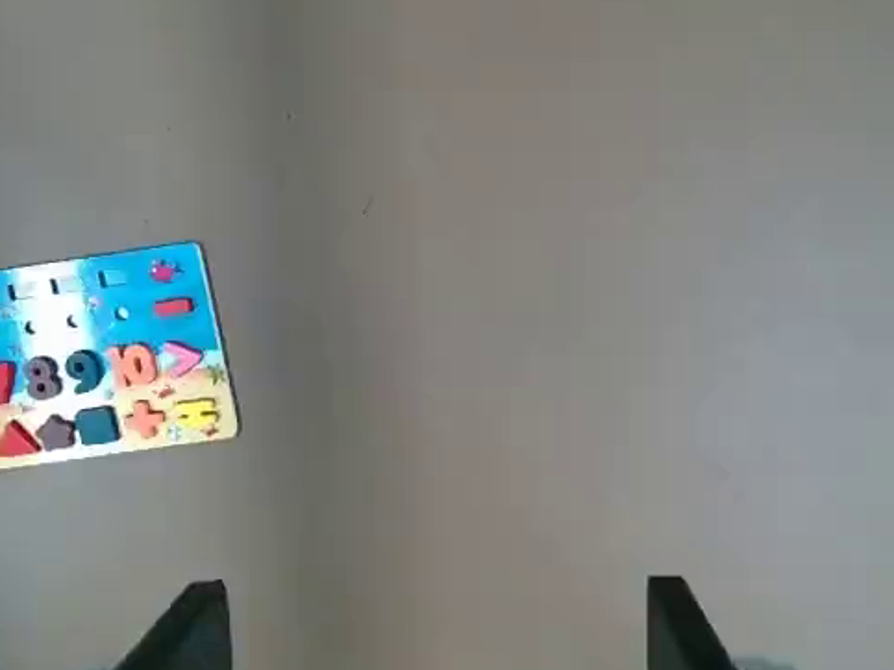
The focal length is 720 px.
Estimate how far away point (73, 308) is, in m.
0.626
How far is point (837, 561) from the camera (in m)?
0.672
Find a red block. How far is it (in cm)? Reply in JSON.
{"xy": [19, 443], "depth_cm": 64.6}
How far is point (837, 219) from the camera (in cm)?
61.8
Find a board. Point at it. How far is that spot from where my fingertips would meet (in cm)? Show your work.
Where the fingertips would meet: at (444, 582), depth: about 15.6 cm
Board: at (87, 356), depth: about 63.3 cm
Ahead = object depth - fingertip depth = 63.3 - 15.6 = 47.7 cm
Right of the fingertips: about -34.3 cm
Down from the fingertips: about -3.2 cm
Total distance = sqrt(ahead^2 + right^2 + down^2) = sqrt(47.7^2 + (-34.3)^2 + (-3.2)^2) = 58.8 cm
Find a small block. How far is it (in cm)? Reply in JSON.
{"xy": [97, 424], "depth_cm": 64.4}
